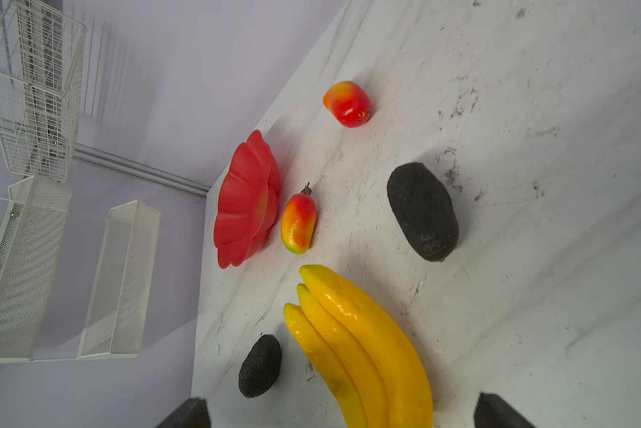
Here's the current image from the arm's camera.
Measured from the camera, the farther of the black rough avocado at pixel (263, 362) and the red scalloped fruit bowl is the red scalloped fruit bowl.
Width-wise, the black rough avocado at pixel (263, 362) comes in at 2 inches.
